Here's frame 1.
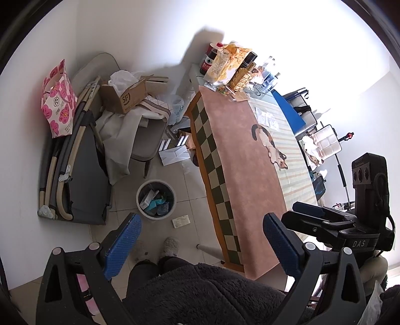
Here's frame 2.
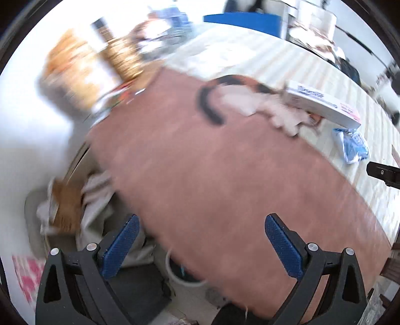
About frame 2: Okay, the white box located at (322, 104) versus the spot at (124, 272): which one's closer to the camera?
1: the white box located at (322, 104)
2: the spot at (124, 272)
1

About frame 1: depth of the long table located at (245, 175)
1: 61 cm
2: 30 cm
1

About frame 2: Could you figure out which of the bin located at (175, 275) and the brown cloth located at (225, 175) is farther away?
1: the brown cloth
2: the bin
2

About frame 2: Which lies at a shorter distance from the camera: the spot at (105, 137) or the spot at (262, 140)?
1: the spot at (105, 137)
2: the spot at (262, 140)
2

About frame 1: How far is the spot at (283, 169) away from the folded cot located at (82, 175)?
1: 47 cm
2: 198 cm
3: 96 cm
3

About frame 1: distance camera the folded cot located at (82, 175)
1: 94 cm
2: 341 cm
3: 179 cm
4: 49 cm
4

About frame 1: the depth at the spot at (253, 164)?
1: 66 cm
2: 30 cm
1

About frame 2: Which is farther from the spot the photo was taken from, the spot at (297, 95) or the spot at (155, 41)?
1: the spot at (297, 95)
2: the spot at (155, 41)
2

